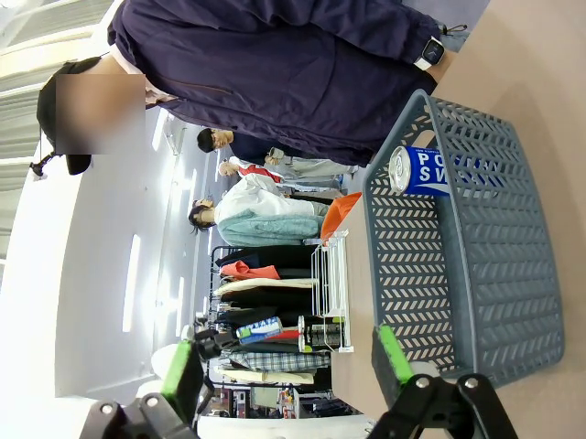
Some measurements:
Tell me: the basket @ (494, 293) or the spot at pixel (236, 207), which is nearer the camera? The basket @ (494, 293).
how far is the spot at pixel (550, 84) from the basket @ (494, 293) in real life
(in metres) 0.231 meters.
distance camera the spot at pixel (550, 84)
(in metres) 0.252 meters.
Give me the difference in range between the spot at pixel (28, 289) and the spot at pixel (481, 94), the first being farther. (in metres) 1.271 meters.
